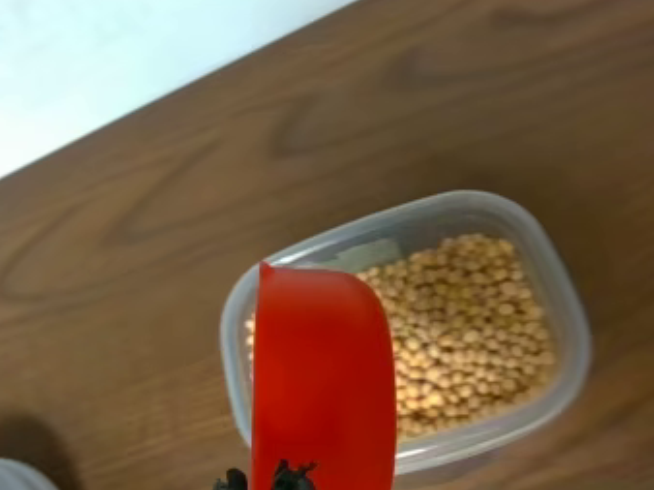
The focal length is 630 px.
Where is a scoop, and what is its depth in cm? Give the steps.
Position in the image: (322, 368)
Edges: (255, 395), (394, 399)
Apparent size = √((394 - 255)² + (399 - 395)²) = 139 px
Physical size ≈ 2.5 cm
Depth = focal length · physical size / apparent size = 630 · 2.5 / 139 = 11.3 cm
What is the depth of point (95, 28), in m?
0.433
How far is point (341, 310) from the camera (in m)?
0.118
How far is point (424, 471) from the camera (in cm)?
33.1
